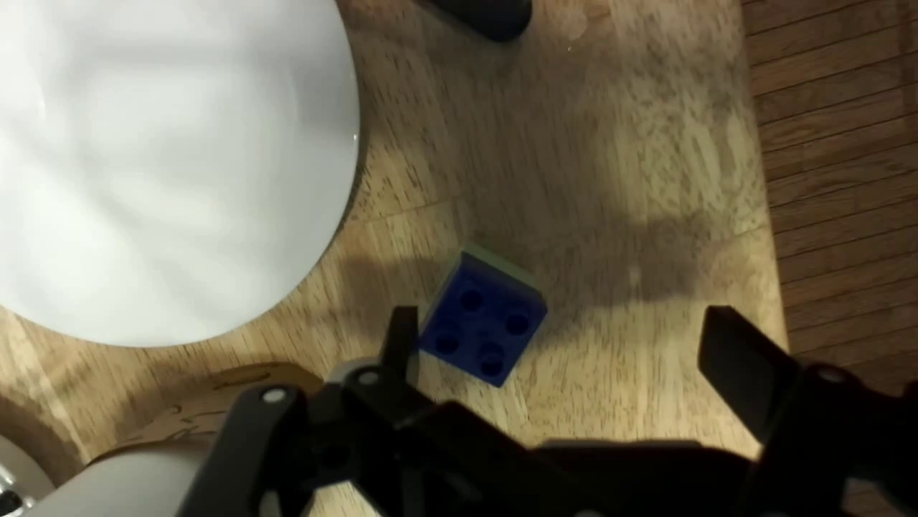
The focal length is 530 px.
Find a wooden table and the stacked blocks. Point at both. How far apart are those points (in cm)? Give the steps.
Wooden table: pixel (646, 137), depth ≈ 19.0 cm
Stacked blocks: pixel (484, 319), depth ≈ 17.0 cm
Gap across the image ≈ 8.7 cm
Depth gap = 19.0 - 17.0 = 2.0 cm
Total distance = √(gap across the image² + depth gap²) = √(8.7² + 2.0²) = 8.9 cm
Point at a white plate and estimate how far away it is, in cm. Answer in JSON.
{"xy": [166, 166], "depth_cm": 19.3}
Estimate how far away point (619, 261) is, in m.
0.20
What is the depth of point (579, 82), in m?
0.19
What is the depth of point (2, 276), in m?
0.20
